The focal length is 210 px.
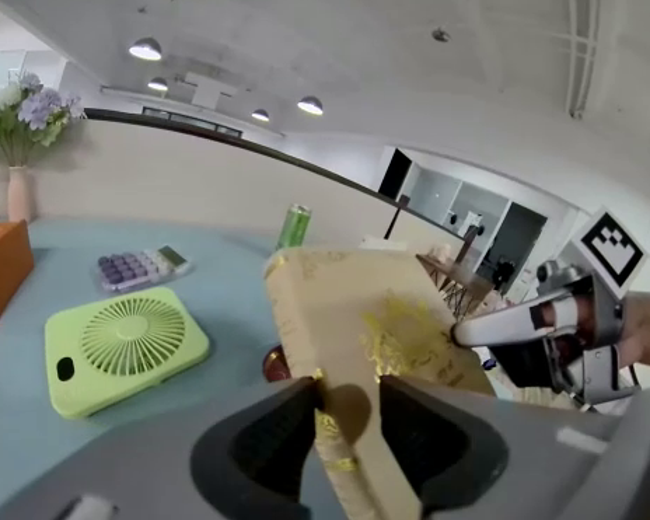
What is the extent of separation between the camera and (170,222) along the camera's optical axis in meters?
0.508

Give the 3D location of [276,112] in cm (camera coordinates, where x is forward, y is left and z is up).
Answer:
(562.6, 149.1, 441.6)

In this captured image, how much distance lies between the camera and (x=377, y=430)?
92 mm

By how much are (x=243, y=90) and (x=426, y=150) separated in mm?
5120

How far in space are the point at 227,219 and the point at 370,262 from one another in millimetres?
579

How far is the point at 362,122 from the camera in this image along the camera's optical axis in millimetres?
3875

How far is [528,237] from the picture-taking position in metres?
3.339

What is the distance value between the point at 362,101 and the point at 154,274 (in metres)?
4.876

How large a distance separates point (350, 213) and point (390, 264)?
2.526ft

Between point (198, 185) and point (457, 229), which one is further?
point (457, 229)

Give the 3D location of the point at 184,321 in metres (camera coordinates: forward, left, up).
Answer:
(0.213, 0.162, -0.068)

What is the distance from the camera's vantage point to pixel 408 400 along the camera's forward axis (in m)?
0.069

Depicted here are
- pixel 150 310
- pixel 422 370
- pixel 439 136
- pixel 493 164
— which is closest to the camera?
pixel 422 370

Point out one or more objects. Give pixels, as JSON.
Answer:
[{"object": "calculator", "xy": [142, 265]}]

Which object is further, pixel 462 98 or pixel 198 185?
pixel 462 98

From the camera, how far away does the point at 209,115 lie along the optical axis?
4.986 metres

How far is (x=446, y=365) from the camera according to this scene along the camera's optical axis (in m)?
0.138

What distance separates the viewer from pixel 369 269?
144mm
